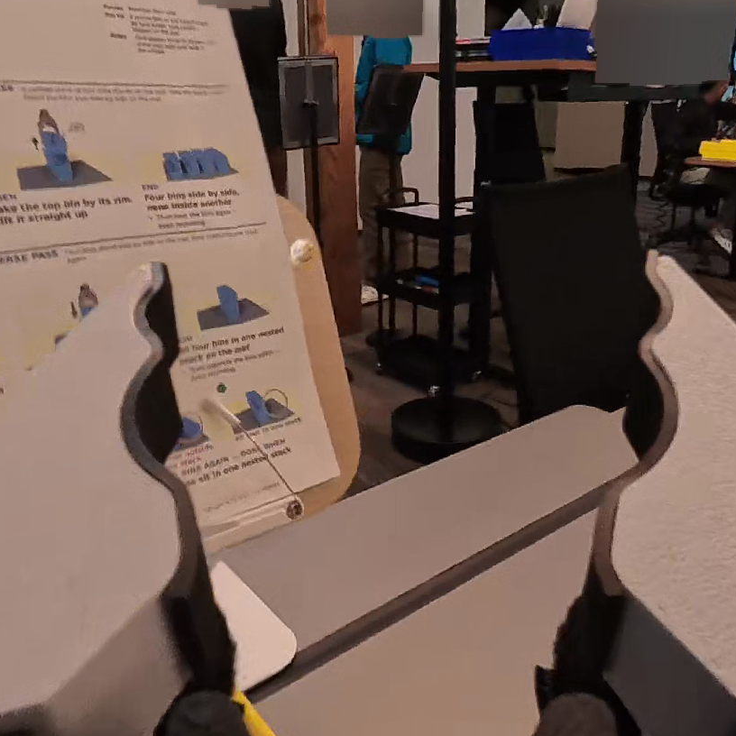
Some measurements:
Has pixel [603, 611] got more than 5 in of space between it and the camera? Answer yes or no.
No
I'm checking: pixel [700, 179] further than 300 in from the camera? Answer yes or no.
No
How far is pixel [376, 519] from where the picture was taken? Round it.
It's roughly 29 in from the lens.
